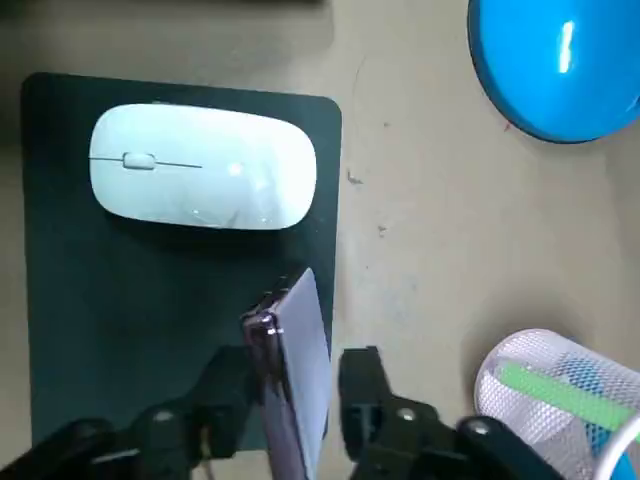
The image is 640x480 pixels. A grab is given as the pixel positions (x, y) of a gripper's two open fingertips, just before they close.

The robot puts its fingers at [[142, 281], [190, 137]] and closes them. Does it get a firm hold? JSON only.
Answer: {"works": false, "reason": "finger_hits_object"}

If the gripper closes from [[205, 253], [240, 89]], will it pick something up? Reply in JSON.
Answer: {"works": true}

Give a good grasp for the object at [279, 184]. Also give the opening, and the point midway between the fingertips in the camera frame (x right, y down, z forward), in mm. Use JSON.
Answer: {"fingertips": [[206, 244], [215, 95]], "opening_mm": 78, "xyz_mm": [-59, -39, 205]}

